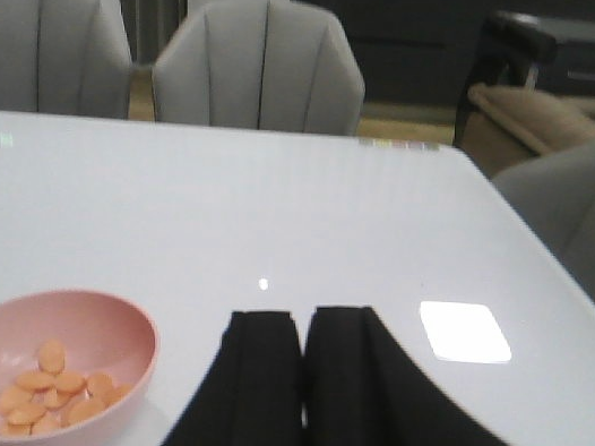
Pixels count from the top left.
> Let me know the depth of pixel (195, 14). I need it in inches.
49.7 inches
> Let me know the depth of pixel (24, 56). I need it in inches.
51.1 inches
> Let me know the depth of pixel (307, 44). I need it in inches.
50.5 inches
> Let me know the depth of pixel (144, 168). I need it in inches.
29.5 inches
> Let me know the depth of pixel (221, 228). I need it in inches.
24.8 inches
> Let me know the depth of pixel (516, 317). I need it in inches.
21.3 inches
